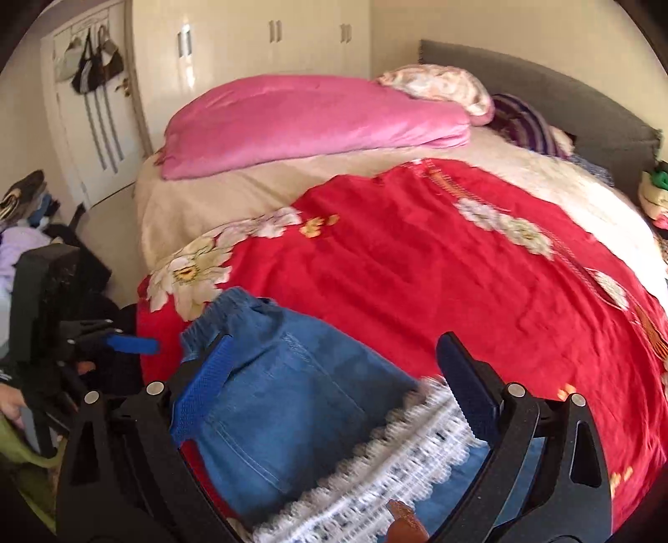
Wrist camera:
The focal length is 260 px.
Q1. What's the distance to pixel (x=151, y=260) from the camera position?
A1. Looks like 35.1 cm.

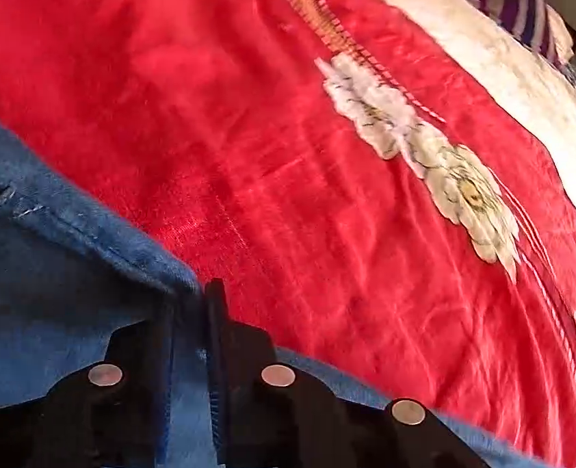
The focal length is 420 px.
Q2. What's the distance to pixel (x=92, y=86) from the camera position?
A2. Looks like 16.7 cm.

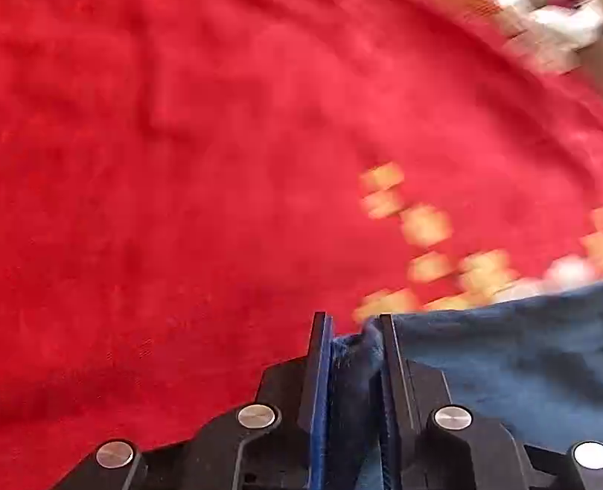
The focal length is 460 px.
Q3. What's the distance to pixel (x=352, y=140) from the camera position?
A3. Looks like 22.2 cm.

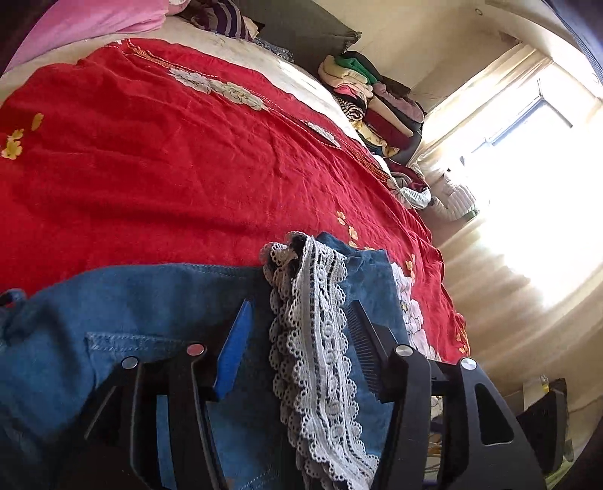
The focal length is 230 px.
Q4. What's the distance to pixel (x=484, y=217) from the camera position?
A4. Looks like 126.1 cm.

